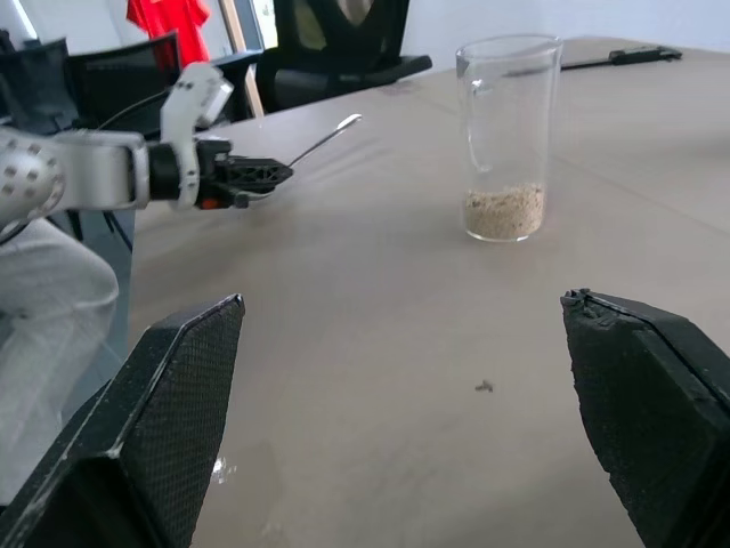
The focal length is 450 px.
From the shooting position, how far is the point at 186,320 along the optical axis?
3.08 inches

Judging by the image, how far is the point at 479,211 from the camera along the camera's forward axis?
31.4 centimetres

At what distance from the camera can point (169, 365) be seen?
0.217 ft

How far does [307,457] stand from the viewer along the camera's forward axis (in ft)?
0.655

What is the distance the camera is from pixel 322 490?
186 millimetres

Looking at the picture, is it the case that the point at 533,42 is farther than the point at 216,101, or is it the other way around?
the point at 216,101

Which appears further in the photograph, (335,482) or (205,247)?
(205,247)

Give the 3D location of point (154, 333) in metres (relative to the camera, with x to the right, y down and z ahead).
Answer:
(-0.034, 0.010, 0.074)

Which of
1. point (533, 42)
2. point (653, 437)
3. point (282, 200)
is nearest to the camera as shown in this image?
point (653, 437)

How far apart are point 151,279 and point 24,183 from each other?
0.347 feet

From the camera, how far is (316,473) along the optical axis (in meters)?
0.193

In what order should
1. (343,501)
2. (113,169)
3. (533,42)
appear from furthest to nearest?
(113,169) → (533,42) → (343,501)

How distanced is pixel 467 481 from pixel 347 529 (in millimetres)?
50

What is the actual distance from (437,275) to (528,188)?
8.3cm

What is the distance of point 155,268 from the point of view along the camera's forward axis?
36.9 centimetres

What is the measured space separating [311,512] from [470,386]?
9.1 cm

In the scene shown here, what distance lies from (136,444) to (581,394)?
8.0 cm

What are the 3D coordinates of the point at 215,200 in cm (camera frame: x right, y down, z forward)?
(-12.5, -6.4, 39.0)

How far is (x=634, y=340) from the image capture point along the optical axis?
71 mm

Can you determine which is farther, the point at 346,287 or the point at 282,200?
the point at 282,200

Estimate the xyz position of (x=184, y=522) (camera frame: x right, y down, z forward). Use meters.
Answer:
(-0.026, 0.038, 0.067)

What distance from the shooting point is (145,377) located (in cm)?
6.4

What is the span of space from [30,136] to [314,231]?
0.695 feet
